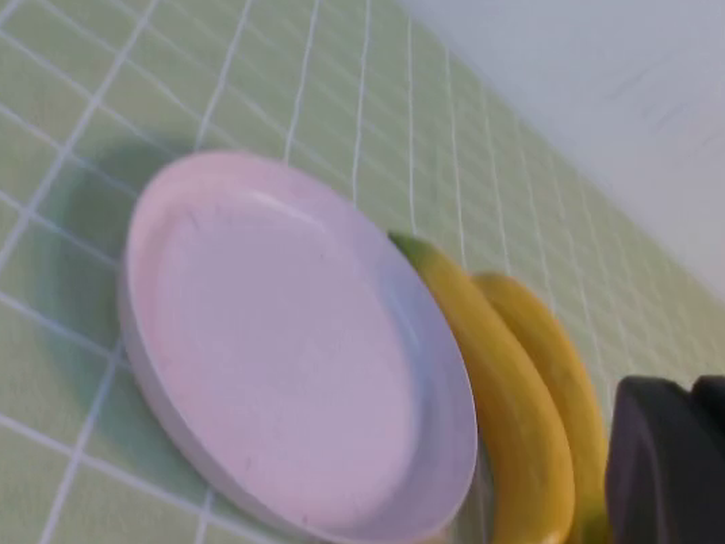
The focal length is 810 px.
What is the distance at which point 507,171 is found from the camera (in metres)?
0.657

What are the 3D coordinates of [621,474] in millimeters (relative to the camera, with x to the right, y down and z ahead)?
(35, 27, 110)

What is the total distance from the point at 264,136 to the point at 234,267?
107 millimetres

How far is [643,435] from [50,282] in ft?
0.753

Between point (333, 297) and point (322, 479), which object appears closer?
point (322, 479)

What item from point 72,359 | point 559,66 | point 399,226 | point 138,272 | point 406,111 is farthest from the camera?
point 559,66

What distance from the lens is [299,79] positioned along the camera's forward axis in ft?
1.617

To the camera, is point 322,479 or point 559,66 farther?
point 559,66

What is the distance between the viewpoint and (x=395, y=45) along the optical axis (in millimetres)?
639

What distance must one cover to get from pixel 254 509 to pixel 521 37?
21.89 inches

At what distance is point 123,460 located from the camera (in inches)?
10.28

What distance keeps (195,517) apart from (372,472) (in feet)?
0.298

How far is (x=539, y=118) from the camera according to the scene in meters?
0.763

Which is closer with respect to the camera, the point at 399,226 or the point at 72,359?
the point at 72,359

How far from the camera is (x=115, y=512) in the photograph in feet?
0.818

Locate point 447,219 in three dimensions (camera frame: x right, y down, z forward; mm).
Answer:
(55, -34, 525)

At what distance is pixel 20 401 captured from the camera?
0.247m

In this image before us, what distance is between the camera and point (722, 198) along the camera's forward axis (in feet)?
2.671

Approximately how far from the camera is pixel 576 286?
2.031 ft

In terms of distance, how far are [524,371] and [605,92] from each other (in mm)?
425

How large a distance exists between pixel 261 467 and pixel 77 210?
11.7cm

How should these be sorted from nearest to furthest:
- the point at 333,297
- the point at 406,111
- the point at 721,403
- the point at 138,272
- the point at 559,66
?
the point at 721,403
the point at 138,272
the point at 333,297
the point at 406,111
the point at 559,66

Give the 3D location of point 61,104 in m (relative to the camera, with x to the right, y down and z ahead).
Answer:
(-0.122, -0.068, 0.333)
